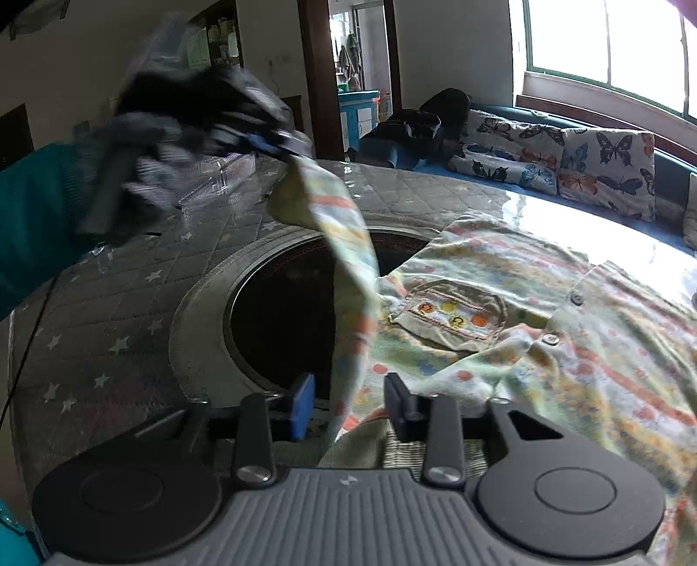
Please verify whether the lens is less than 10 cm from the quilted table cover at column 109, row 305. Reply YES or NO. NO
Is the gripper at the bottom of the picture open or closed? It's open.
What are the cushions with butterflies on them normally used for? They are normally used for resting or leaning against comfortably on a sofa.
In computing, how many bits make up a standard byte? Eight bits
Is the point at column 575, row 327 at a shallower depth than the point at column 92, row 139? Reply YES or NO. NO
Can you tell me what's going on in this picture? A colourful patterned garment lies on a covered table while another gripper at the left lifts part of it, with a sofa and windows behind.
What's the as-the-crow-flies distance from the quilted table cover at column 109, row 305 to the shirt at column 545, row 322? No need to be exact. 43 cm
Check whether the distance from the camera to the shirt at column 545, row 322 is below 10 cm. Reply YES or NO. NO
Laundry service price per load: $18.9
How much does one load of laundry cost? $18.9
